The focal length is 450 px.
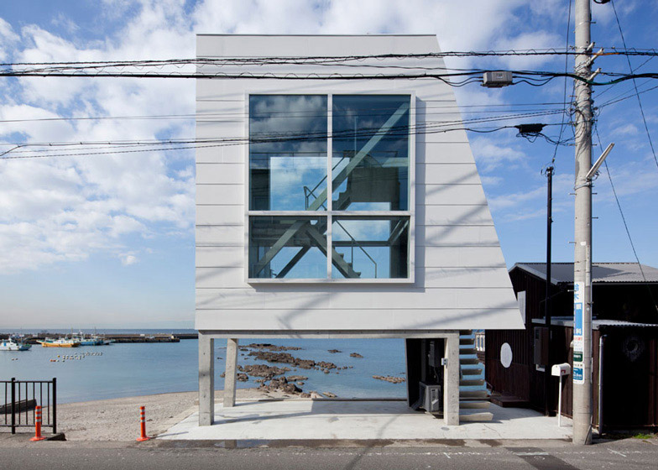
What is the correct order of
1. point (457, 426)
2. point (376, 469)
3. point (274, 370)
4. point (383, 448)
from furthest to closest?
point (274, 370) → point (457, 426) → point (383, 448) → point (376, 469)

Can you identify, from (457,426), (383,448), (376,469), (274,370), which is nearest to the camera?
(376,469)

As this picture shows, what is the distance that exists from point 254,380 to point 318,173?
28.5 metres

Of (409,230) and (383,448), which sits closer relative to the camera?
(383,448)

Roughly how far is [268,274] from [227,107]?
4250mm

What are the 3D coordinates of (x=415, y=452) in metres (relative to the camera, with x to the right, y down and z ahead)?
(1.66, 4.15, 8.65)

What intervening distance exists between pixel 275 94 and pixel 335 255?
427cm

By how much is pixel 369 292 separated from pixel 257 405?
5.64m

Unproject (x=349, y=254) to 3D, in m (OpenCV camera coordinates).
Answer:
(0.50, 0.48, 11.13)

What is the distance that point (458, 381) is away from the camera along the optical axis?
11281 millimetres

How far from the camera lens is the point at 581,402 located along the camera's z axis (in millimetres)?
9219

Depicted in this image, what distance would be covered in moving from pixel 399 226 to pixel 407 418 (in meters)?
5.05

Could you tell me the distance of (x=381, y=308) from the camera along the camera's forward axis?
436 inches

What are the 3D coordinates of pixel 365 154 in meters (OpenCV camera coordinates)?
(0.91, -2.00, 11.31)

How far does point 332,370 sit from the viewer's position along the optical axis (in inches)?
1844

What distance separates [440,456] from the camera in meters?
8.45

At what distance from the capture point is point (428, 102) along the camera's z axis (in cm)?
1143

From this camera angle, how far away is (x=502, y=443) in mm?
9555

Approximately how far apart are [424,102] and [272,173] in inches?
166

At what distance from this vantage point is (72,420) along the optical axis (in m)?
18.1

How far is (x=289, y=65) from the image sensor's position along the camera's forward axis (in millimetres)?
11414

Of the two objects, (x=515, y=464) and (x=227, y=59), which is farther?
(x=227, y=59)

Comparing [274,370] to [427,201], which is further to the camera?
[274,370]
